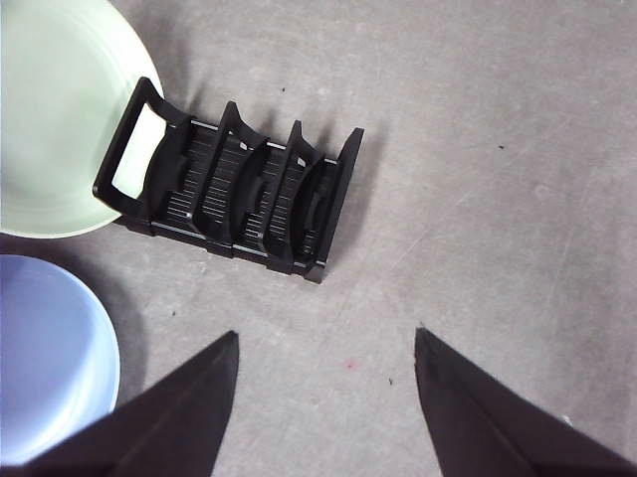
Question: How far does the blue plate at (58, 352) lie from the point of view of this shot? Roughly is fine. Don't use digits.
Answer: three hundred sixty-seven millimetres

Question: To center the gripper on the blue plate, go left or right?
Answer: left

Question: wrist view, fingers at the blue plate, up or down?
Answer: down

